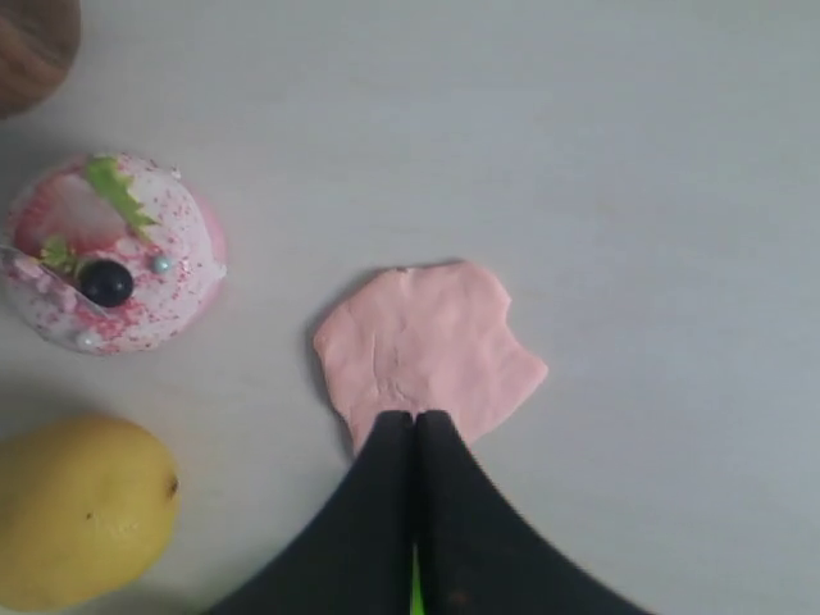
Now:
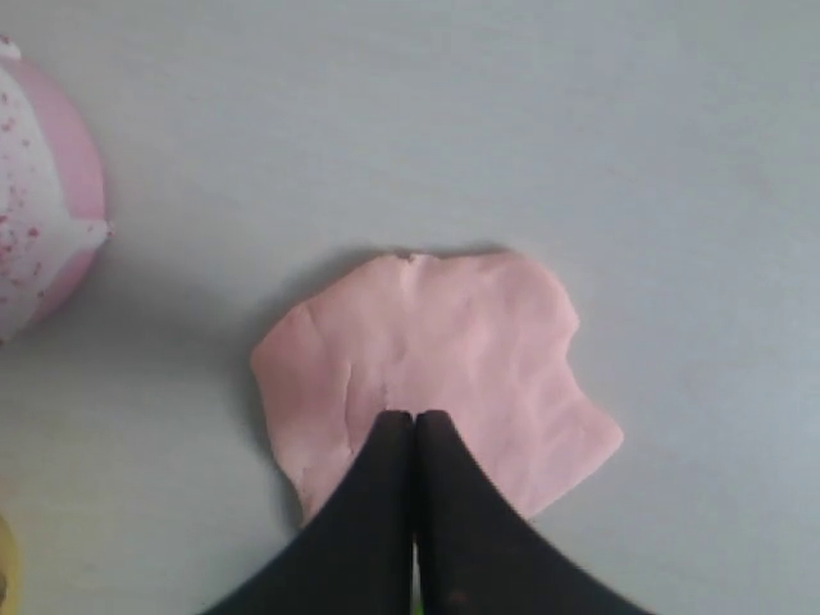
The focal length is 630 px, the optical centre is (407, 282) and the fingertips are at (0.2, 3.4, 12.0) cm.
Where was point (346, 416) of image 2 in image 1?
[374, 368]
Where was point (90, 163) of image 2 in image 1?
[218, 231]
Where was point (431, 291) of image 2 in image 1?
[419, 288]
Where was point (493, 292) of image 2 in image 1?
[456, 286]
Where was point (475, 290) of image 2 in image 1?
[446, 285]
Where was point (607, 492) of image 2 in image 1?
[543, 406]
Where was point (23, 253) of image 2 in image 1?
[194, 276]
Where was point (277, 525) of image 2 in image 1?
[335, 452]
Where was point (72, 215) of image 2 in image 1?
[214, 259]
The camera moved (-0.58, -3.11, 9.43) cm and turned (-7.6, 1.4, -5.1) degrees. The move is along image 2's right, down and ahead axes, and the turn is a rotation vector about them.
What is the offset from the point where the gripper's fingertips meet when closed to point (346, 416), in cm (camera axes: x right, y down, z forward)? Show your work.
In image 1: (374, 368)
Lens distortion: small
With the camera's turn undone = (374, 368) rotated by (7.6, -1.4, 5.1) degrees = (355, 280)
Parallax in y = 280 - 416 = -136 px
Pixels from centre = 280 - 282 = -2 px
Depth = (focal length · move down - pixels from centre · move ahead) / parallax = (630 · (-3.11) - (-2) · 9.43) / (-136) = (-1959.3 - (-18.86)) / (-136) = -1940.44 / (-136) = 14.3 cm
Right of the camera = (x - centre x) · depth / focal length = (346 - 407) · 14.3 / 630 = -1.4 cm
Down from the camera = (y - centre y) · depth / focal length = (416 - 282) · 14.3 / 630 = 3.0 cm
Offset = (right, down, depth) - fingertips = (-1.4, 3.0, 14.3) - (0.2, 3.4, 12.0) = (-1.6, -0.4, 2.3) cm
Would closing now pinch that exact spot? no
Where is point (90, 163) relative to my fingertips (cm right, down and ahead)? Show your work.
In image 1: (218, 231)
Lens distortion: small
With the camera's turn undone = (218, 231) rotated by (7.6, -1.4, 5.1) degrees = (206, 127)
Parallax in x = 206 - 90 = 116 px
Pixels from centre = 206 - 407 = -201 px
Depth = (focal length · move right - pixels from centre · move ahead) / parallax = (630 · (-0.58) - (-201) · 9.43) / 116 = (-365.4 - (-1895.43)) / 116 = 1530.03 / 116 = 13.2 cm
Right of the camera = (x - centre x) · depth / focal length = (90 - 407) · 13.2 / 630 = -6.6 cm
Down from the camera = (y - centre y) · depth / focal length = (163 - 282) · 13.2 / 630 = -2.5 cm
Offset = (right, down, depth) - fingertips = (-6.6, -2.5, 13.2) - (0.2, 3.4, 12.0) = (-6.8, -5.9, 1.2) cm
Would closing now pinch that exact spot? no
